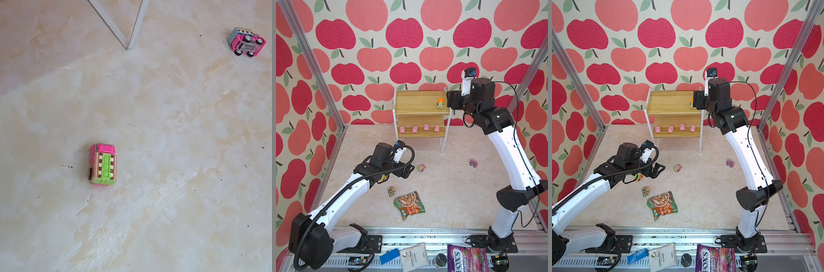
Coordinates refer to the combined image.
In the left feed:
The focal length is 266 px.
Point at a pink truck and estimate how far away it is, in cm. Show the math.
Pixel: (246, 41)
Edge pixels: (230, 34), (259, 52)
Size in the image = √((259 - 230)² + (52 - 34)²) = 34 px
Physical size ≈ 5.5 cm
Depth = focal length · physical size / size in the image = 266 · 5.5 / 34 = 43.0 cm
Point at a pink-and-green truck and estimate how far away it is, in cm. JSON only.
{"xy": [102, 163], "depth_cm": 28.8}
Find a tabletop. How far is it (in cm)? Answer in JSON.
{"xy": [200, 163], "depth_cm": 35.2}
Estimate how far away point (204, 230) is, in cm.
31.9
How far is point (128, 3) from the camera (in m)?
0.438
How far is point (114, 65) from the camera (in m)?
0.384
